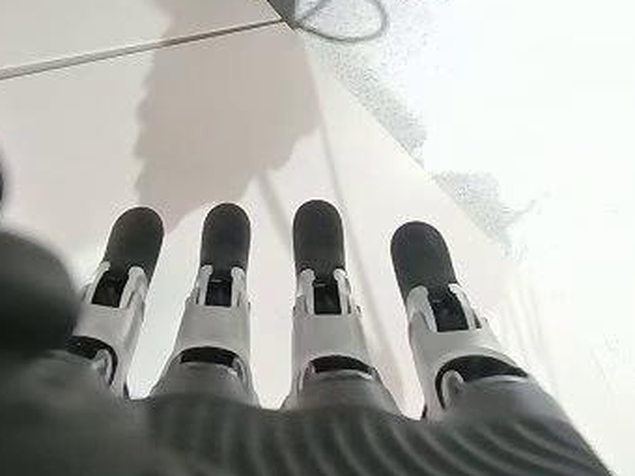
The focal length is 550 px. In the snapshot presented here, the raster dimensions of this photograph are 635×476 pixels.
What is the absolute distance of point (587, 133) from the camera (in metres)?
0.57

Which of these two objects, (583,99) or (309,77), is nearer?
(309,77)

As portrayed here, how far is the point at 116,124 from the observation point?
0.18 m

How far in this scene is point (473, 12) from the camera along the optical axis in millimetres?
546

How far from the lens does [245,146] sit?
0.26m

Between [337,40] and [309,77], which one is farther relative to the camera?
[337,40]

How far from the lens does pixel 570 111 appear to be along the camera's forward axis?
0.57 m

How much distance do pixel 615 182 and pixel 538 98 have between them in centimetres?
10.9

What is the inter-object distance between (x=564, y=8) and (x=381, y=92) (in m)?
0.17

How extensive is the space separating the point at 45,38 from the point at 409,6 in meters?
0.43

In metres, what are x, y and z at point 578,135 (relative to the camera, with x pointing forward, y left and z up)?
(0.574, -0.241, 0.097)

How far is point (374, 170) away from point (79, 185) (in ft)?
0.87

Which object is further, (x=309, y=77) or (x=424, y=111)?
(x=424, y=111)

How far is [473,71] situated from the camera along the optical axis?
1.848ft

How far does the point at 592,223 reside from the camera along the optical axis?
23.43 inches

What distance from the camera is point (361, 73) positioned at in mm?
567

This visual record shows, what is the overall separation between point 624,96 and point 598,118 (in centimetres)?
2.7

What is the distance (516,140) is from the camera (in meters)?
0.58

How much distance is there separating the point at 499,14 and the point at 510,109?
0.09 meters

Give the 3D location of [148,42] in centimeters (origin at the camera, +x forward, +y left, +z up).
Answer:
(24.4, 7.6, 8.9)

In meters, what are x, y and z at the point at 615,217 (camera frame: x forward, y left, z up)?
(0.592, -0.281, 0.020)
